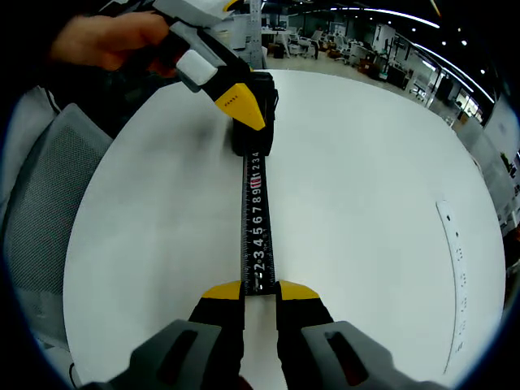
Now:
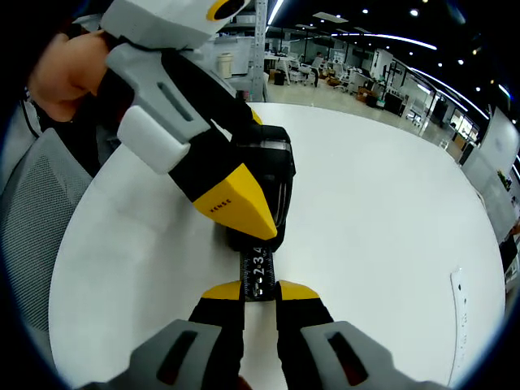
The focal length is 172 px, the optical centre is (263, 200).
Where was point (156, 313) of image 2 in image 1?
[176, 210]
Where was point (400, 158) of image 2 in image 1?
[385, 110]
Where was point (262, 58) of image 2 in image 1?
[260, 33]
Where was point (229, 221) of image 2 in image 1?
[238, 114]
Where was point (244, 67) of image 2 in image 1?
[241, 42]
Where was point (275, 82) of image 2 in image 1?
[274, 55]
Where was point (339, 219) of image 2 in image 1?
[322, 141]
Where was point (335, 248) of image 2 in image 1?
[318, 157]
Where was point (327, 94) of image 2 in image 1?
[328, 66]
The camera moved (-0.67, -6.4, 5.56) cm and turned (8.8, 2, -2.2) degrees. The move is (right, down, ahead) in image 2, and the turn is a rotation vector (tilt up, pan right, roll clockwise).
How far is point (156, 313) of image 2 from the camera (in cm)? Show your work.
Match in image 1: (176, 210)
Lens distortion: too large to triangulate
Estimated depth ≈ 10.1 cm
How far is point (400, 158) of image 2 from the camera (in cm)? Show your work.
Match in image 1: (385, 110)
Lens distortion: too large to triangulate
Estimated depth ≈ 27.5 cm
